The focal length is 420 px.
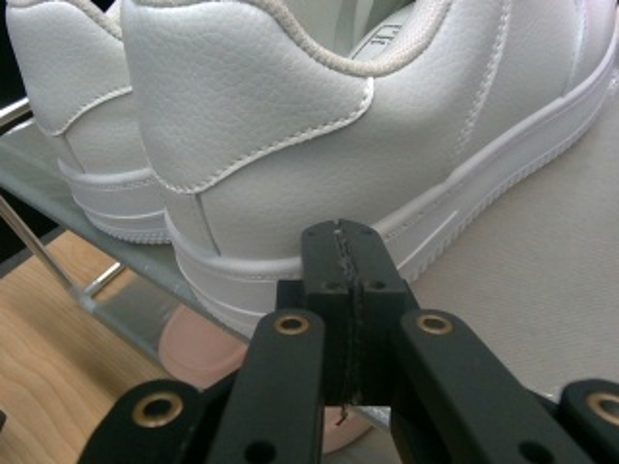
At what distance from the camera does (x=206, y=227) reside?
109 millimetres

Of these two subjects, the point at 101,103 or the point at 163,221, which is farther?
the point at 163,221

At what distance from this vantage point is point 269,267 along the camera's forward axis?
99mm

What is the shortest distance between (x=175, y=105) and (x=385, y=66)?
1.86 inches

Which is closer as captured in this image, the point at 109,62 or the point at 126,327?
the point at 109,62

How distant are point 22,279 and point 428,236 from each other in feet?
1.557

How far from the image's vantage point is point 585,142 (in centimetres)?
19.8

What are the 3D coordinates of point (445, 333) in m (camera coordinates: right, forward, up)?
(0.022, 0.068, -0.016)

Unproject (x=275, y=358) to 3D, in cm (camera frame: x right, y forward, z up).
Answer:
(-0.5, 6.1, -1.9)

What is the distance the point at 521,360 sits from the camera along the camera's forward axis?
0.424 ft

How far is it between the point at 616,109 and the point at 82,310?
447 mm

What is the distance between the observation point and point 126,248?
17.9cm

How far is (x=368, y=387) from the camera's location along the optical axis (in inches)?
3.09

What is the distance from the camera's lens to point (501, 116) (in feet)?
0.458

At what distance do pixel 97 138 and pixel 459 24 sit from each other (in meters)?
0.122

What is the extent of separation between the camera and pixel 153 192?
0.157 meters

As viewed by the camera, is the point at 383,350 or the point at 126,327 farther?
the point at 126,327

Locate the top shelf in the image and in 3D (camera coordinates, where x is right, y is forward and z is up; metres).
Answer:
(532, 269), at (0.080, 0.153, -0.014)
